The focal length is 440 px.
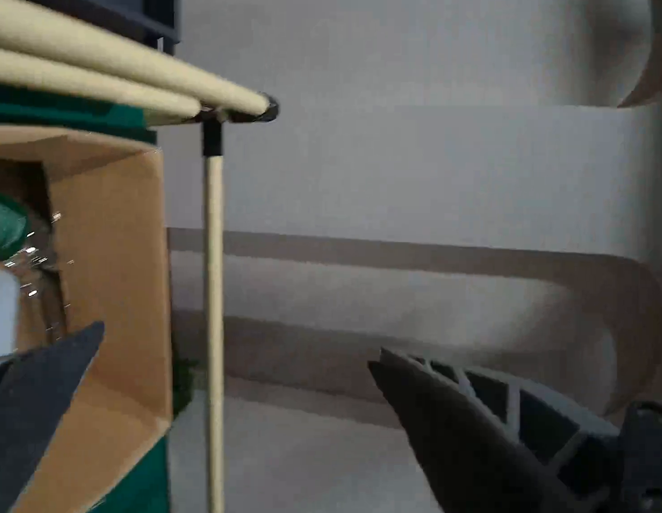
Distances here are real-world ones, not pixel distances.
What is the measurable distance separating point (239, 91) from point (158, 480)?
69.8cm

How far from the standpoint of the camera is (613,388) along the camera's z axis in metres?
1.975

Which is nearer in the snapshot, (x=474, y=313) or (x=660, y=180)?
(x=660, y=180)

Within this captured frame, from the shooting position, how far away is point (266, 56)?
6.078 feet

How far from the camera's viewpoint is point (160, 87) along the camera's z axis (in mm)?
326

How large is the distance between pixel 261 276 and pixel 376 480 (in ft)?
3.601

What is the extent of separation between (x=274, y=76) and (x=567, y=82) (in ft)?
3.861

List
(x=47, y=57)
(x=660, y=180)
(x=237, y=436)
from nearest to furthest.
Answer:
(x=47, y=57)
(x=660, y=180)
(x=237, y=436)

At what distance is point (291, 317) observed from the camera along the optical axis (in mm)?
2177

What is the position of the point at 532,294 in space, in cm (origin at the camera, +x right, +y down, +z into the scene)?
(85.0, 16.3, 193.8)

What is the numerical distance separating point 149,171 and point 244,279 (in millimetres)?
1816

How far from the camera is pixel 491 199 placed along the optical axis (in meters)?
1.667

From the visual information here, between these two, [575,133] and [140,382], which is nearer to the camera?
[140,382]

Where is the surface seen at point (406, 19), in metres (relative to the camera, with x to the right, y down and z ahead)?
(0.327, -0.945, 1.725)

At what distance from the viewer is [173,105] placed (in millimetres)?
491

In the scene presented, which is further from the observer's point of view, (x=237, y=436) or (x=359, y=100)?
(x=237, y=436)

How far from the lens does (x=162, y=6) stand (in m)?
0.508

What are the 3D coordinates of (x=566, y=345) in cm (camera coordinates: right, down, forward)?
(101.6, 38.4, 196.7)

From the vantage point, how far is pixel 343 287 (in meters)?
2.086

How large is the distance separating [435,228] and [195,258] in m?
1.144

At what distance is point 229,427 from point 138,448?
2.091 metres

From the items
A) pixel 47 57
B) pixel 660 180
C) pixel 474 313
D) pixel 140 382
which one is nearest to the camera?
pixel 47 57

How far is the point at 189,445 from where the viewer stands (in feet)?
8.244
